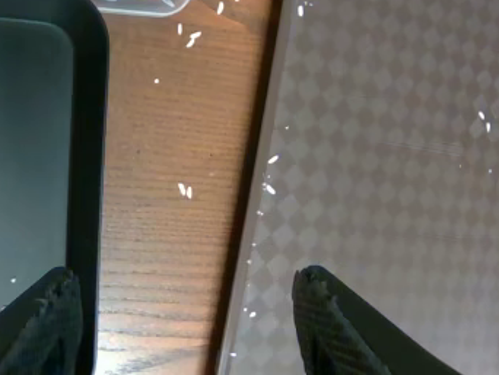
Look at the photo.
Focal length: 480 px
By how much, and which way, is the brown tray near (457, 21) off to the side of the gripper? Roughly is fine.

19 cm right

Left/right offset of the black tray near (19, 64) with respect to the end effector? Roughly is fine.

8 cm left

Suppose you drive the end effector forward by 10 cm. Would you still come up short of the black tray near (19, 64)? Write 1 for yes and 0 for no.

1

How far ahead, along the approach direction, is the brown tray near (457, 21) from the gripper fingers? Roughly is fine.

25 cm

